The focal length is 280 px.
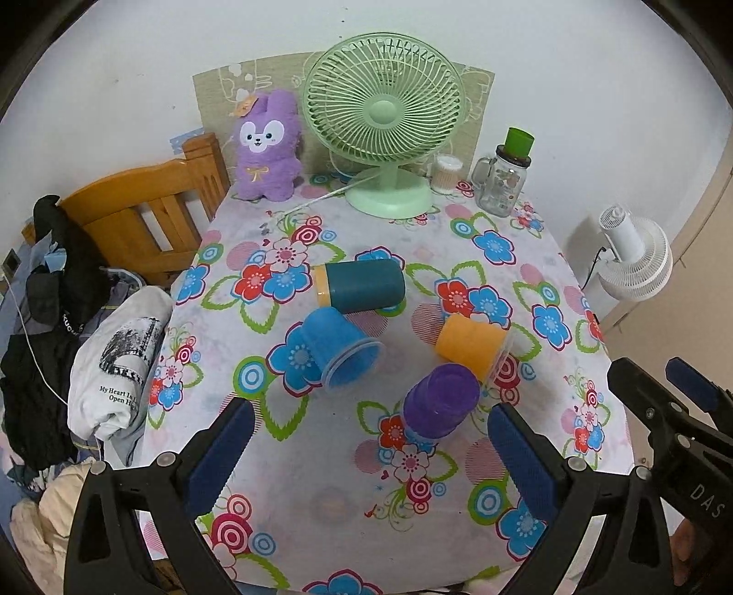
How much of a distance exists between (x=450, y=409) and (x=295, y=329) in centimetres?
22.1

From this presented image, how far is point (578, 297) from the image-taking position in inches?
16.58

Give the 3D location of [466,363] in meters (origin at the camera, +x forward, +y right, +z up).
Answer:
(0.305, 0.111, -0.050)

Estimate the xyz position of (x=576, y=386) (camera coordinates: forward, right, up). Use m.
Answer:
(0.328, 0.309, -0.101)

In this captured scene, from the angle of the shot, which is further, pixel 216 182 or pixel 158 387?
pixel 216 182

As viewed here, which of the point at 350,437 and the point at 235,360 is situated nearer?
the point at 350,437

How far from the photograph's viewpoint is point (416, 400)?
0.259 metres

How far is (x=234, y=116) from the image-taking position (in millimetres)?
418

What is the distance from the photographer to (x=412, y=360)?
346 millimetres

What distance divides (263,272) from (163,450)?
0.988 feet

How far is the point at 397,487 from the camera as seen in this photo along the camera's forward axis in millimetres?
264

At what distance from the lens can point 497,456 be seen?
28.1 centimetres

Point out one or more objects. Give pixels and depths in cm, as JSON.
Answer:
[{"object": "purple plastic cup", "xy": [442, 400], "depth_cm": 23.9}, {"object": "teal tumbler", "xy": [362, 286], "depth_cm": 34.2}, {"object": "light-blue plastic cup", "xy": [341, 349], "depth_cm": 27.5}]

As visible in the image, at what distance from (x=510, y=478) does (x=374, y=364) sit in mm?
224

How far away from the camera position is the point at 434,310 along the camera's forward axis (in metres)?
0.387

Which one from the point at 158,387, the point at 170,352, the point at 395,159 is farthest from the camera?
the point at 395,159

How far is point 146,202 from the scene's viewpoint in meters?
0.530
